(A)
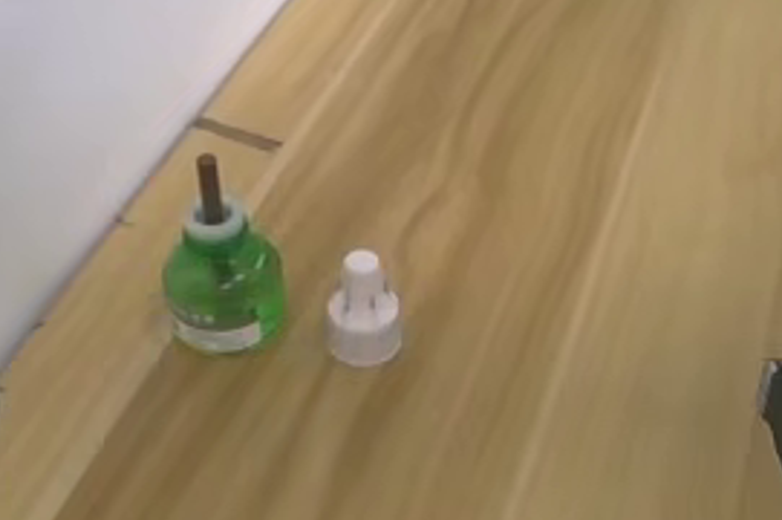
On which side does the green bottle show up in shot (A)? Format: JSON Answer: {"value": "left"}
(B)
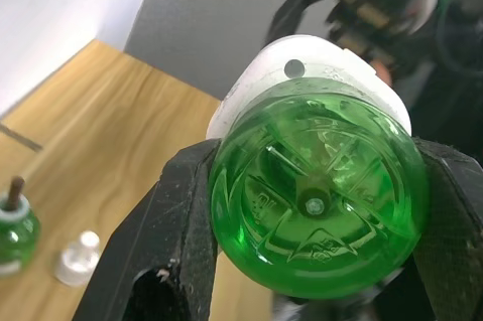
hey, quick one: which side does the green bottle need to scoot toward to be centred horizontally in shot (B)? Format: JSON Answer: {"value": "left"}
